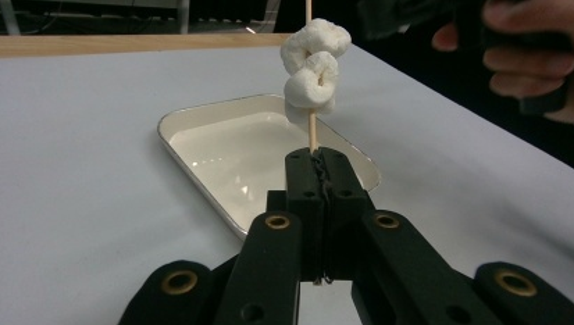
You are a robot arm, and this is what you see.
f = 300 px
[request] Distance of the surface at (312, 257) from the lens? Tell me briefly.
[reply] Maybe 7.9 centimeters.
[request] Please compute the straight-line distance between the surface at (555, 29) and the surface at (312, 257). Tell me briefly.
[reply] Best guess: 21.3 centimeters.
[request] Is the surface at (467, 196) or the surface at (555, 29) the nearer one? Tell me briefly.
[reply] The surface at (555, 29) is closer.
[request] Which has the larger depth value, the surface at (492, 20) or the surface at (102, 114)? Tell me briefly.
[reply] My answer is the surface at (102, 114).
